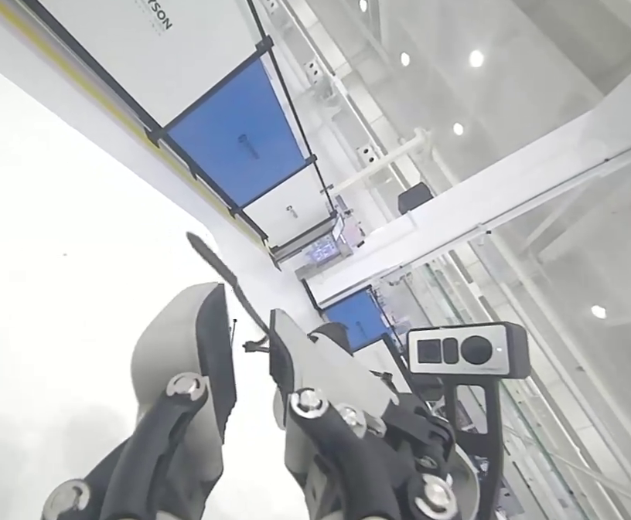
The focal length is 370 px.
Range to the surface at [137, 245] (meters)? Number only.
0.431
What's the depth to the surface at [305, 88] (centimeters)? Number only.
525.1
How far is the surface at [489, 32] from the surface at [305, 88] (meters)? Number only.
2.325
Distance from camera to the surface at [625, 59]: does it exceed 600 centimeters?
no
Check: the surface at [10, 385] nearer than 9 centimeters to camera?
no
